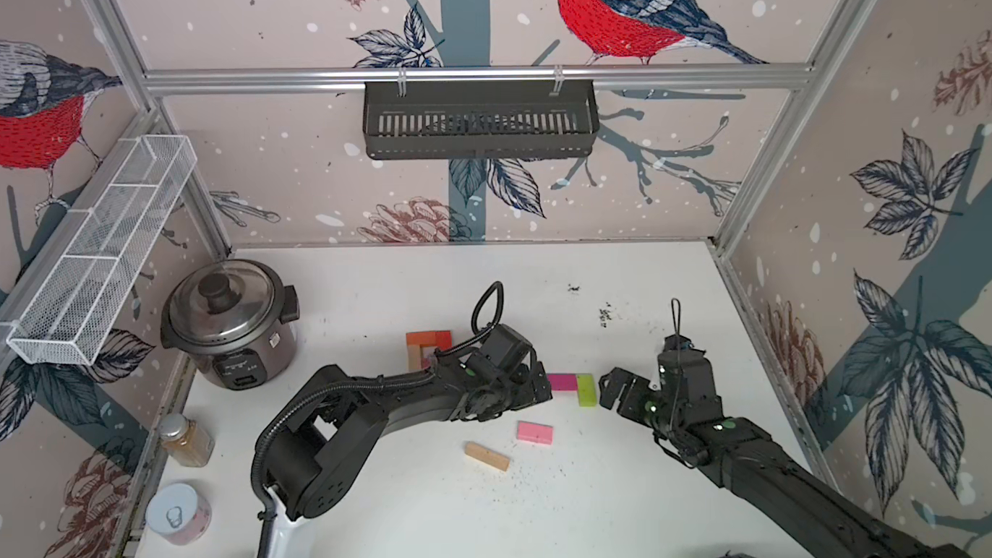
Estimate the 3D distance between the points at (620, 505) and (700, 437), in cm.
29.3
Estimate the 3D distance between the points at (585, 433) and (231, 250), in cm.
90.7
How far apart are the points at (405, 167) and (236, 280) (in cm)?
42.8
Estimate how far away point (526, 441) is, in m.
0.930
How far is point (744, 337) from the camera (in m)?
1.076
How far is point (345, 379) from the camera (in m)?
0.550
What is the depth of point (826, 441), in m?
0.945
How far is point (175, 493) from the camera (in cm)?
81.8
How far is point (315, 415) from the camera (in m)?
0.573
